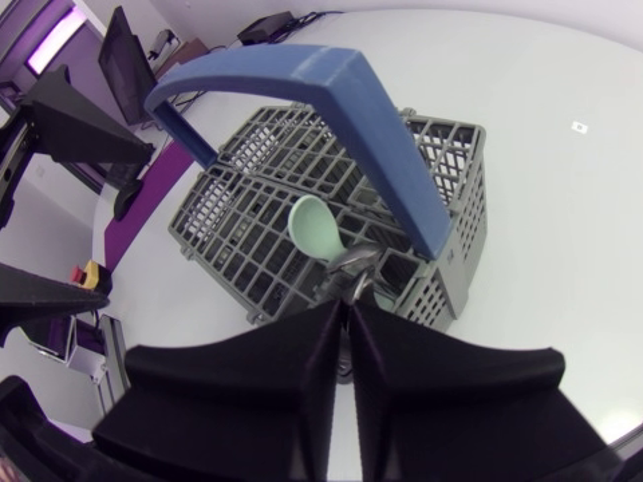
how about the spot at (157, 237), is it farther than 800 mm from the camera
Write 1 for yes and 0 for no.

0

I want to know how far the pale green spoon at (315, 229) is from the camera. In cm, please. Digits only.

13.2

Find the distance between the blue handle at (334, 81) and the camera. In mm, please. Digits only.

63

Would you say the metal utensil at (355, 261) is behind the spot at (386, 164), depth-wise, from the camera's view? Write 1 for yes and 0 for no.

1

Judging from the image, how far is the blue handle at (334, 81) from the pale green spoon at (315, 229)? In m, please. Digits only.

0.076

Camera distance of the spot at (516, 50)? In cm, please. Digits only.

31.0

